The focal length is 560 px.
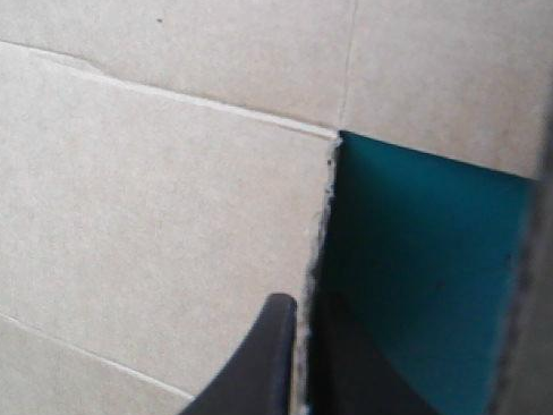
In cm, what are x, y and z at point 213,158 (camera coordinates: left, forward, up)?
(1.8, 15.8, 1.4)

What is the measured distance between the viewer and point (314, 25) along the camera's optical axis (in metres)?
0.129

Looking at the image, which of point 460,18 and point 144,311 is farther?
point 144,311

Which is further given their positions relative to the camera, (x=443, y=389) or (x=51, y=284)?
(x=51, y=284)

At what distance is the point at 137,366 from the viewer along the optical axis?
21.1 cm

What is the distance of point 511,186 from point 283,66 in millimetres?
61

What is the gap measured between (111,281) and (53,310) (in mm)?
37

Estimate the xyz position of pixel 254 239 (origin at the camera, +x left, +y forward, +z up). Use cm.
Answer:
(0.6, 16.3, -0.9)

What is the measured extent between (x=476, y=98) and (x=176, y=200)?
0.304 feet

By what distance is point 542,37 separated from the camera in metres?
0.109

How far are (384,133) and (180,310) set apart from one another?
0.096 metres

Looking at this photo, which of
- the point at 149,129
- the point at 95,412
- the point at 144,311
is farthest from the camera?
the point at 95,412

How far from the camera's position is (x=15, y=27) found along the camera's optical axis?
6.80 inches

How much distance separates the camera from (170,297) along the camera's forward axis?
189 mm

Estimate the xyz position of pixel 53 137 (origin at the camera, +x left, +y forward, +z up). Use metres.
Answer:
(0.072, 0.184, 0.023)

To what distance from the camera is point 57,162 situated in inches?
7.40

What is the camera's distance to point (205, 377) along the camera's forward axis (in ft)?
0.645

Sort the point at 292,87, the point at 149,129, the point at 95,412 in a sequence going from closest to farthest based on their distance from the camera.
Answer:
the point at 292,87 < the point at 149,129 < the point at 95,412

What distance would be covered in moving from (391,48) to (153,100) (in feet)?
0.232

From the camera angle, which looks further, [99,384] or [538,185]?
[99,384]

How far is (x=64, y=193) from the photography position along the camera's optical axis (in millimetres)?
192

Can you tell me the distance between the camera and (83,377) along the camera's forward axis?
0.229 m

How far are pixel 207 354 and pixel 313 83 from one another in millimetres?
103
